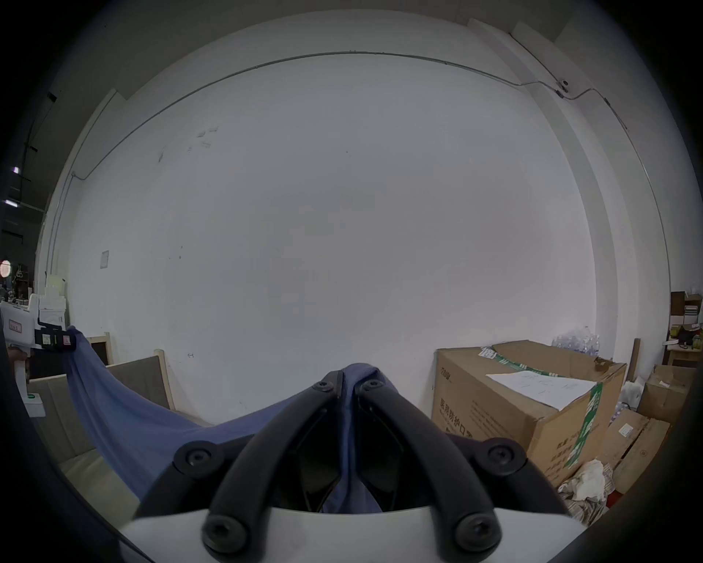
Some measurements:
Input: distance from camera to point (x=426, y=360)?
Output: I'd say 83.7 centimeters.
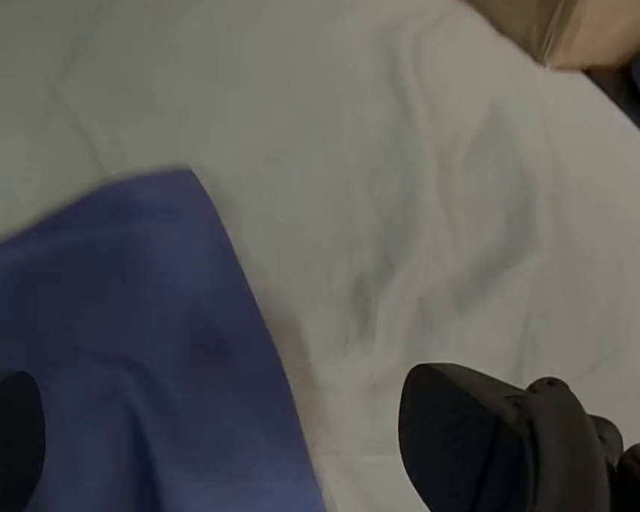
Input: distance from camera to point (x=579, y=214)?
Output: I'd say 23.4 centimeters.
